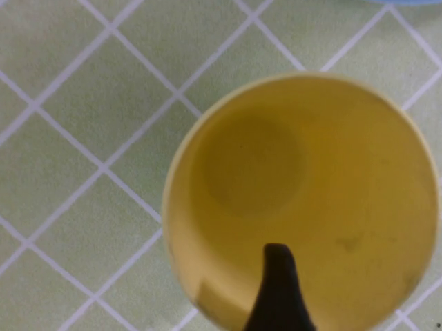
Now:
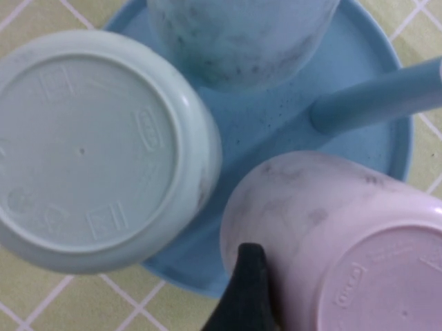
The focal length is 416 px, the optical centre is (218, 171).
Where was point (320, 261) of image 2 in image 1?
out of view
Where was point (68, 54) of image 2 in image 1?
out of view
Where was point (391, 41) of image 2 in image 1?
out of view
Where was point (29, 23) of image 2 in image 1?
out of view
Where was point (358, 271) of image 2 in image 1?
out of view
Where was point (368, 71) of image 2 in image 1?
out of view
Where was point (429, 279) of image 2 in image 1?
out of view
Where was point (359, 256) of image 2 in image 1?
out of view
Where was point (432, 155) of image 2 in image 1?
out of view
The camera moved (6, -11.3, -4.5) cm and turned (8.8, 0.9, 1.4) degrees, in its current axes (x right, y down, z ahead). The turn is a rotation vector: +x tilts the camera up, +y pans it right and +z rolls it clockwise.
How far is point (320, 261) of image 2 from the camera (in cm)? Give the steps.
Same point in image 1: out of view, so can't triangulate
Depth by eye ≈ 9.1 cm
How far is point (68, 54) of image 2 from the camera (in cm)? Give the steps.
Same point in image 1: out of view, so can't triangulate
Depth by eye ≈ 10.3 cm
